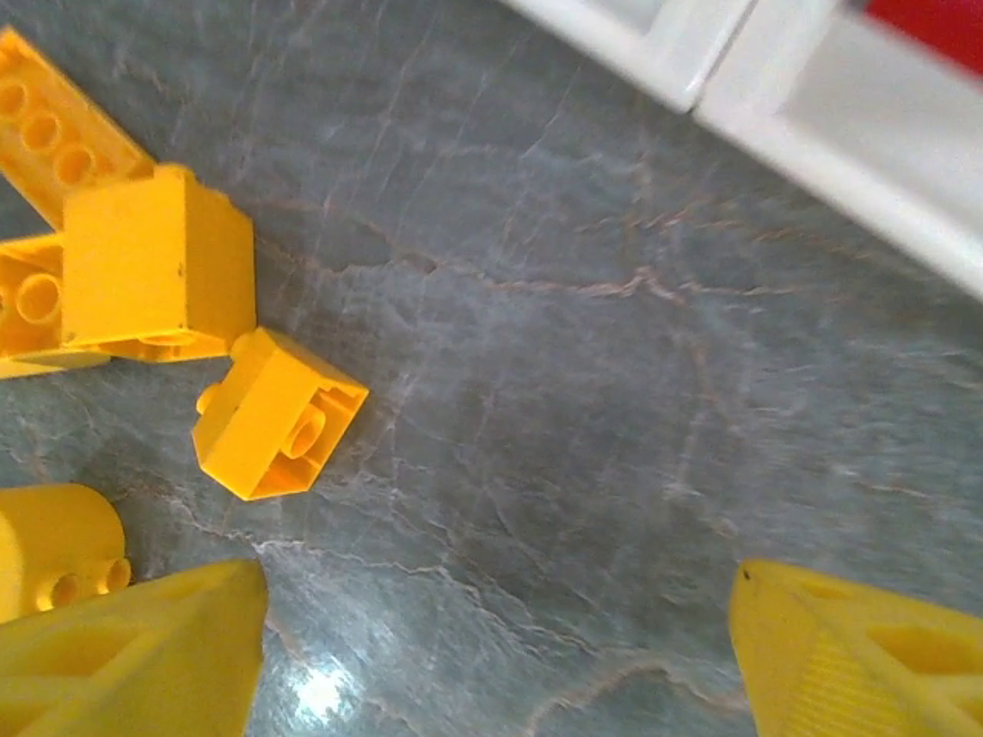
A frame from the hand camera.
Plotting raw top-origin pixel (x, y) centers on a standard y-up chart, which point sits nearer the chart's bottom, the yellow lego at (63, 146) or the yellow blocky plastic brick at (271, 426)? the yellow lego
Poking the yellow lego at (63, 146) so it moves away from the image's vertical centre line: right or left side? right
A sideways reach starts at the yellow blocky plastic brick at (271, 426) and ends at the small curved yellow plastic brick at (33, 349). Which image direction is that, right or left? left
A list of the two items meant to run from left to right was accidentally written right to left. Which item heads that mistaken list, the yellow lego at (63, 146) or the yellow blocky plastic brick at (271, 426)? the yellow blocky plastic brick
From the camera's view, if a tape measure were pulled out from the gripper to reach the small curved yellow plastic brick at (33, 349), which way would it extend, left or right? left
